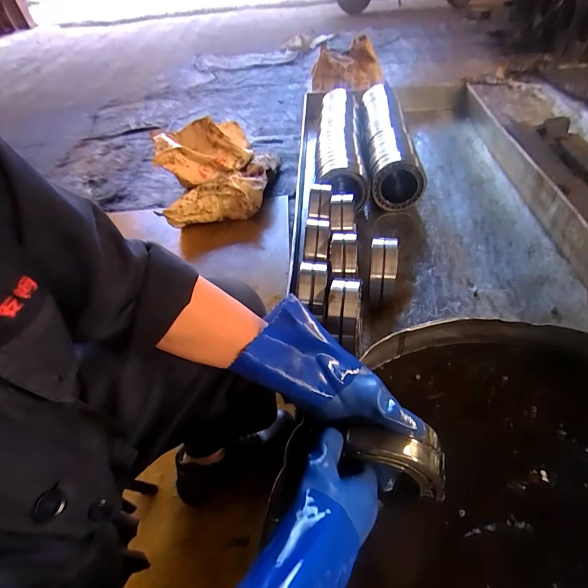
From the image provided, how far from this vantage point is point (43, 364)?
0.893 ft

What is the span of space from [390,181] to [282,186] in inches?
22.24

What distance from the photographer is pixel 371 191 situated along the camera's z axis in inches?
44.10

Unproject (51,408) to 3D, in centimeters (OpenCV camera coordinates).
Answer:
(-17.9, 8.6, 27.7)

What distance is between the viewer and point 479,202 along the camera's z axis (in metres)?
1.109

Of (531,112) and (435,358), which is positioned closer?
(435,358)

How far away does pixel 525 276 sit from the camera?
33.71 inches

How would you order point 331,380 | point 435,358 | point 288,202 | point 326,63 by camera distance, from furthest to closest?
1. point 326,63
2. point 288,202
3. point 435,358
4. point 331,380

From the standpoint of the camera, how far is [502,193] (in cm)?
108.4

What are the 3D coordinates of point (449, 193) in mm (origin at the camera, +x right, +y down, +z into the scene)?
(513, -328, 1175)

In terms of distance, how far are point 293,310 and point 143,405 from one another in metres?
0.220

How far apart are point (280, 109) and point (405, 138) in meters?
1.272

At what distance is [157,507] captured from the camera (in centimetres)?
72.2

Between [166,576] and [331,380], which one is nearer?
[331,380]

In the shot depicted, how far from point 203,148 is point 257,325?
1.256 meters

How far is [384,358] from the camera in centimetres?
52.5

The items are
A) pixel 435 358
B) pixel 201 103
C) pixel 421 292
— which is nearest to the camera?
pixel 435 358

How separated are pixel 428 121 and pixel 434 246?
0.836 metres

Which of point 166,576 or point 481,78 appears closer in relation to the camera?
point 166,576

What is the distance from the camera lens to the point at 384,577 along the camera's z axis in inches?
13.72

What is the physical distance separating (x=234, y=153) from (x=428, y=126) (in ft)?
2.715

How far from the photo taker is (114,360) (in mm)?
401

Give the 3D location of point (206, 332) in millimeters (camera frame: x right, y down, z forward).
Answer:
(-90, 41, 380)
